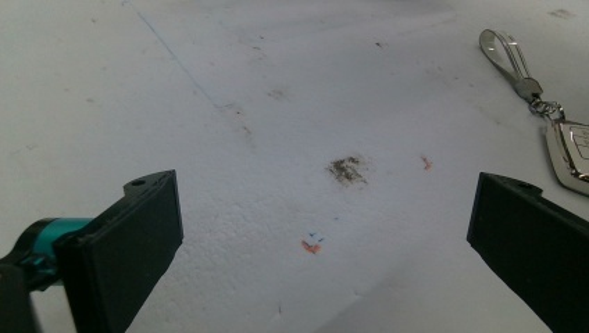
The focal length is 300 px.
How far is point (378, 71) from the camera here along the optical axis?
0.249 metres

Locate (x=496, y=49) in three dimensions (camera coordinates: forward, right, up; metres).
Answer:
(0.289, 0.195, 0.114)

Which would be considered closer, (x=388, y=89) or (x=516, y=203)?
(x=516, y=203)

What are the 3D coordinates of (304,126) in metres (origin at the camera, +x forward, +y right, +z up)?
(0.194, 0.006, 0.026)

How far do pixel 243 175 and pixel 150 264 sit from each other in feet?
0.308

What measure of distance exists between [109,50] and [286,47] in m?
0.129

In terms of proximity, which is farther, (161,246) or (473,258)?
(473,258)

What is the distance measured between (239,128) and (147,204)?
11.7 centimetres

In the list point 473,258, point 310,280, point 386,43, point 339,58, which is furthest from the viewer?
point 386,43

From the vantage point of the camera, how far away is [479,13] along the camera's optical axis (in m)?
0.373

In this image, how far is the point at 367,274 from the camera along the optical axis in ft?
0.466

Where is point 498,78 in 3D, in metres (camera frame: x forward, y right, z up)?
(0.278, 0.189, 0.082)

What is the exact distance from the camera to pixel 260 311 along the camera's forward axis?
0.408 ft

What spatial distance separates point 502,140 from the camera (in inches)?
8.71

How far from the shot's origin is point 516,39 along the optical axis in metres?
0.344

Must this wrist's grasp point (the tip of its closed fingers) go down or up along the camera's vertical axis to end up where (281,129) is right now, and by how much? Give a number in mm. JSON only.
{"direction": "up", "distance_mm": 31}

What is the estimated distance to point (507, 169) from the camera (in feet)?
0.666

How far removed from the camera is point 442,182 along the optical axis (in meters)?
0.186

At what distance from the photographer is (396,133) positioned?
206mm

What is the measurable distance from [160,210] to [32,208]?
0.100 m

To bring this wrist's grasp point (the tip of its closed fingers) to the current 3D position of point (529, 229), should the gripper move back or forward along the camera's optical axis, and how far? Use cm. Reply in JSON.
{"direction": "back", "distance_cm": 3.8}

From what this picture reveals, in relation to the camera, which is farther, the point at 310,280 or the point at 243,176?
the point at 243,176

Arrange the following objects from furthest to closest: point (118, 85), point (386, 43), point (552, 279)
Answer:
point (386, 43)
point (118, 85)
point (552, 279)

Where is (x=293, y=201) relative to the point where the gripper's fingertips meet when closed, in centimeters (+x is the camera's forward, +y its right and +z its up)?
(4.5, -1.0, -1.1)

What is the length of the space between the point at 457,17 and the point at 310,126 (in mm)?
282

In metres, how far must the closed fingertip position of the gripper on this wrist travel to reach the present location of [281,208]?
0.047

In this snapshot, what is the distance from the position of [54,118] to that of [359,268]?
18.0cm
